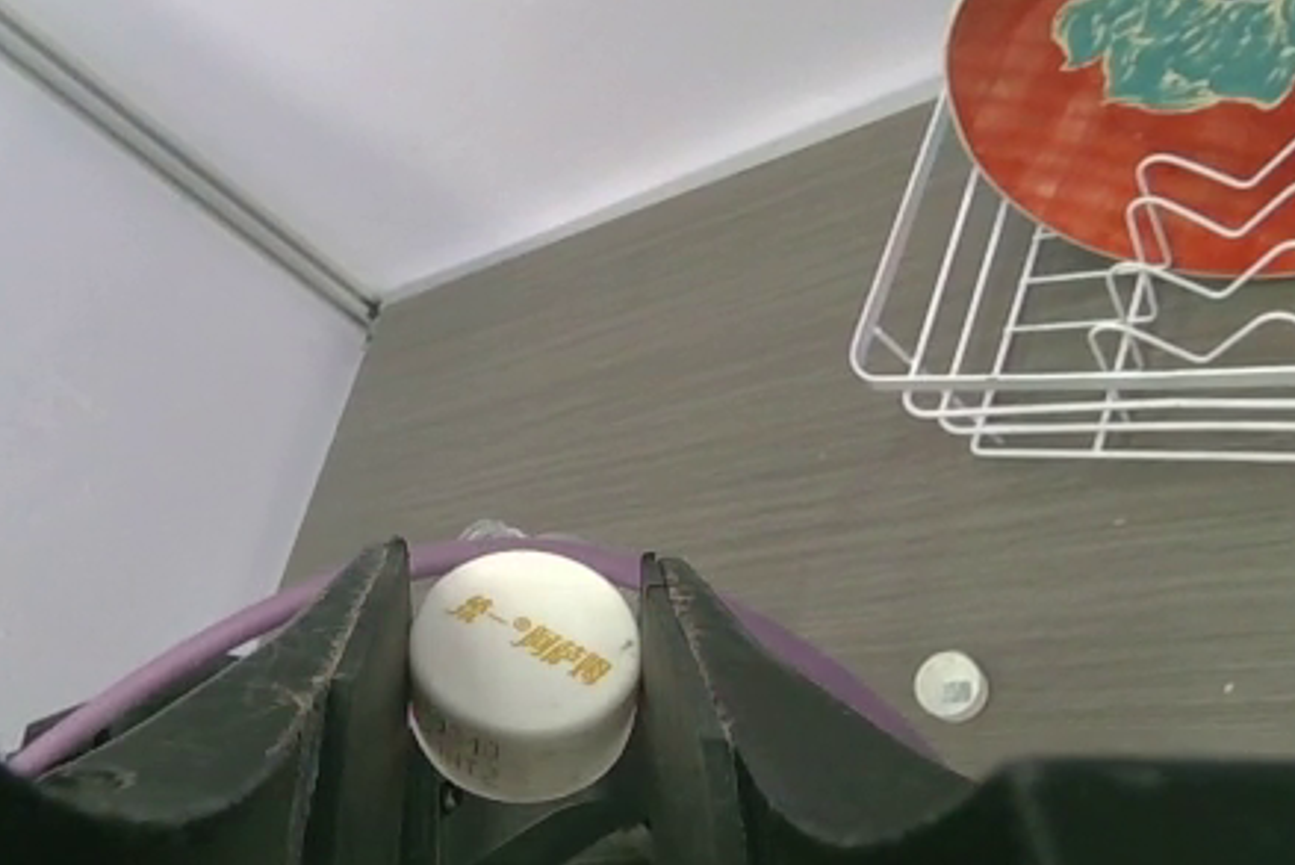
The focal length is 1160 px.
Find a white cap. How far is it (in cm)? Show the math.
Position in the image: (523, 680)
Opposite edges: (519, 547), (530, 801)
Apparent size = sqrt((530 - 519)^2 + (801 - 547)^2) = 254 px
True size ≈ 3.1 cm
Depth = focal length * true size / apparent size = 1160 * 3.1 / 254 = 14.2 cm
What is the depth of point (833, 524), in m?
0.630
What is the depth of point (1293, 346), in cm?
50.5
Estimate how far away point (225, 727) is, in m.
0.088
